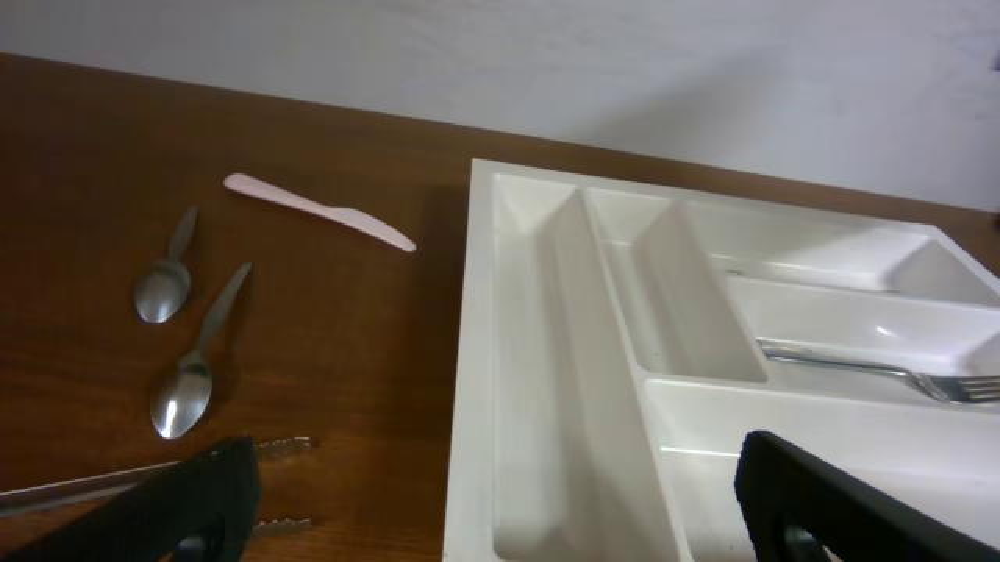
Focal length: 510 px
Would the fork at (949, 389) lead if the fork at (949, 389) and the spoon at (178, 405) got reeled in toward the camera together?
no
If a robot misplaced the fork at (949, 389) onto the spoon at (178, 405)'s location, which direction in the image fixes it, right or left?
right
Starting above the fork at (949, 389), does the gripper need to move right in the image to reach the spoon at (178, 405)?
no
